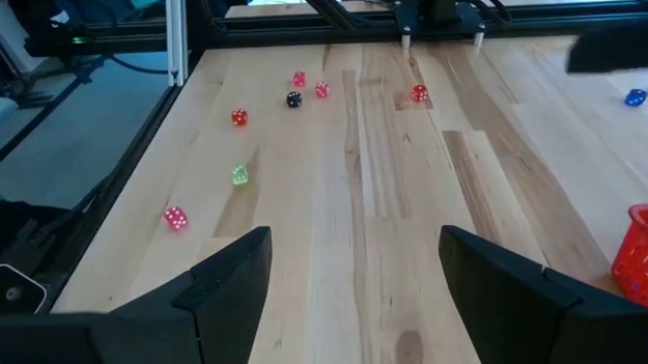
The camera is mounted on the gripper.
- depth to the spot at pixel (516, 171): 30.5cm
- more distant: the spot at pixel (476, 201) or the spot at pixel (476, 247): The spot at pixel (476, 201)
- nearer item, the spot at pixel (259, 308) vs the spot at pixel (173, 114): The spot at pixel (259, 308)
